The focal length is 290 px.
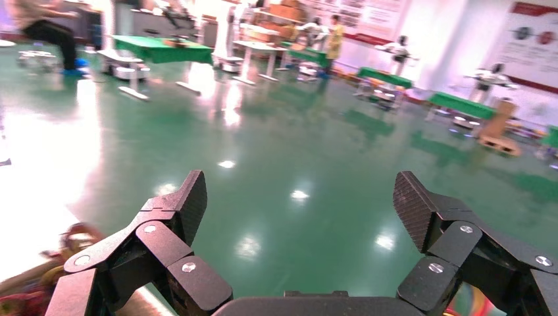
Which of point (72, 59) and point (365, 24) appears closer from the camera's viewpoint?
point (72, 59)

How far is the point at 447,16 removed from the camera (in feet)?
11.670

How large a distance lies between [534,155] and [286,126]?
8.976 ft

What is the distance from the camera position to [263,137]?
265.8 cm

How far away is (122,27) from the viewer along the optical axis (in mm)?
3300

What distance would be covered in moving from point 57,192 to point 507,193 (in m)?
3.211

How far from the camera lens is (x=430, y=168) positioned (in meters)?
2.569

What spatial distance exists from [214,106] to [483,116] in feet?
9.606

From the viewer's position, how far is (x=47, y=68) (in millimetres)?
3182

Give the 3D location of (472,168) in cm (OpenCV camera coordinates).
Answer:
(180.3, 6.8, 268.3)

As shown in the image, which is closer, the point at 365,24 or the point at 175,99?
the point at 175,99

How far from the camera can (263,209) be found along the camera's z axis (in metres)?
1.789

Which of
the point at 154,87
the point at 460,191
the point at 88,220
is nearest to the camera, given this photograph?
the point at 88,220

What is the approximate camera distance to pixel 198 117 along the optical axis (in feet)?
9.145

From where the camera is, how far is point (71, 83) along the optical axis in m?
2.944

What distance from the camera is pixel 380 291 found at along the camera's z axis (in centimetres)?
140.5

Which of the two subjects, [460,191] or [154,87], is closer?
[460,191]

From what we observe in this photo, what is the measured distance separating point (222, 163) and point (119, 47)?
1869mm

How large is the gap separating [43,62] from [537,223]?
4.894m

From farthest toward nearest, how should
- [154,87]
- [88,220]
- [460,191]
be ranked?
[154,87] > [460,191] > [88,220]

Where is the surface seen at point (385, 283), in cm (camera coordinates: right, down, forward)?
(53.1, 62.2, 145.0)

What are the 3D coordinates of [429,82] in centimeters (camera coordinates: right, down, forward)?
(199.4, -105.2, 382.8)

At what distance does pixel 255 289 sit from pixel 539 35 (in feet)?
12.744
